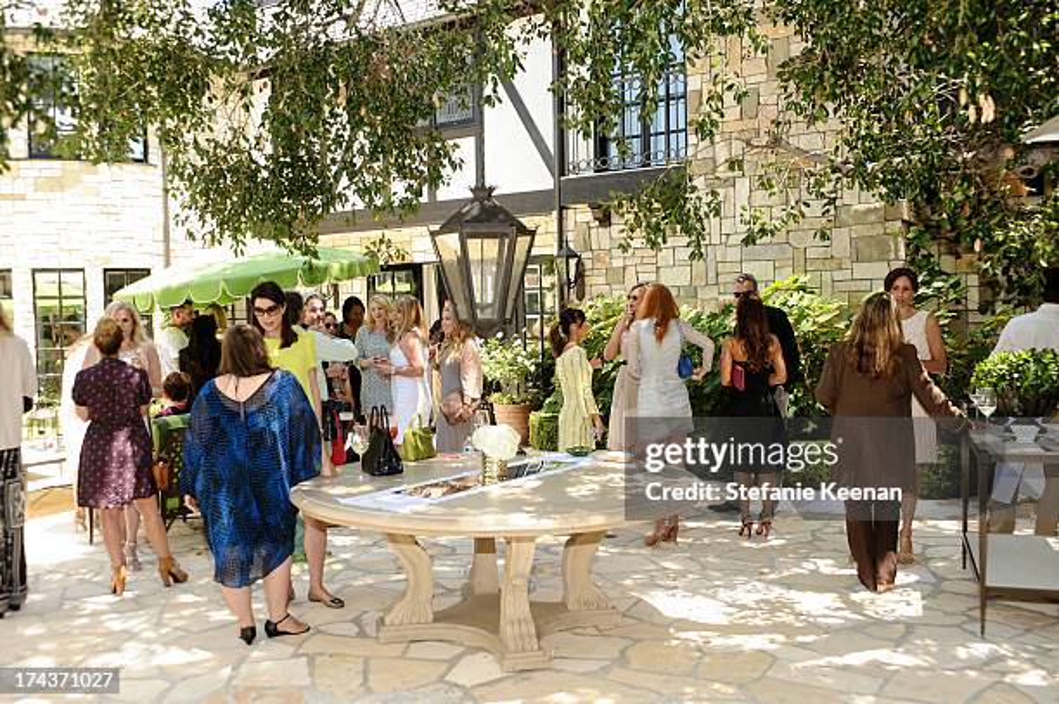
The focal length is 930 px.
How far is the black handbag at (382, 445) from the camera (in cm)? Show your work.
Edges: (373, 406), (384, 476)
Actual size ≈ 35.2 cm
Size in pixels = sqrt((384 - 373)^2 + (476 - 406)^2) = 71 px
Depth = focal length * actual size / size in pixels = 930 * 35.2 / 71 = 461.1 cm
